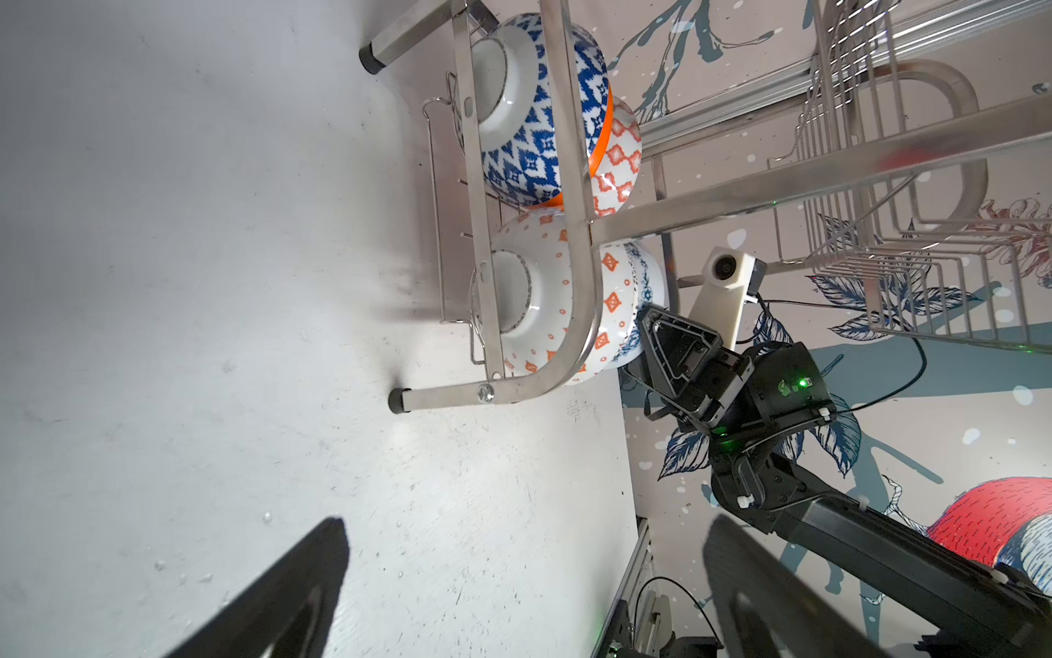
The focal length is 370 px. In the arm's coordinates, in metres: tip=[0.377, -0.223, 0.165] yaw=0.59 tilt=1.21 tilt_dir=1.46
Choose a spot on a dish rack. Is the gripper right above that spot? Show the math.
Dish rack: pixel (856, 160)
Where the gripper would land: (227, 503)
Gap right in the image ≈ 0.056 m
Gap up in the image ≈ 0.107 m
Image right, in the arm's axes = (cos(yaw), sin(yaw)) = (cos(0.59), sin(0.59)) = (0.831, 0.556)
Image up, in the arm's axes = (-sin(yaw), cos(yaw)) = (-0.556, 0.831)
Move = gap right * image right + gap up * image up = 0.056 * (0.831, 0.556) + 0.107 * (-0.556, 0.831) = (-0.013, 0.120) m
Goal = tip + move = (0.377, -0.223) + (-0.013, 0.120) = (0.364, -0.103) m
Length of the move = sqrt((-0.013)^2 + 0.120^2) = 0.121 m
Lined up (within 0.02 m)? 0.121 >= 0.02, so no
